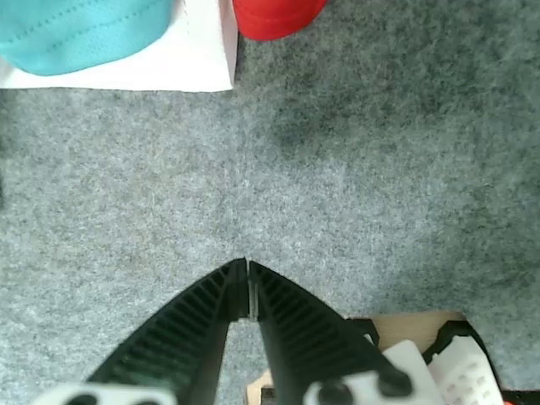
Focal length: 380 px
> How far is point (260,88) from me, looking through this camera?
15.6 cm
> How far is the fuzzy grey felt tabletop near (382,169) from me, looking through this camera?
16.9 cm
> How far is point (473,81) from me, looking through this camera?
15.7 cm
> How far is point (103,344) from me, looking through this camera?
20.6 cm
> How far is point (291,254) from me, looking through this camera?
18.3 cm
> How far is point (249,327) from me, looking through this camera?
20.3 cm
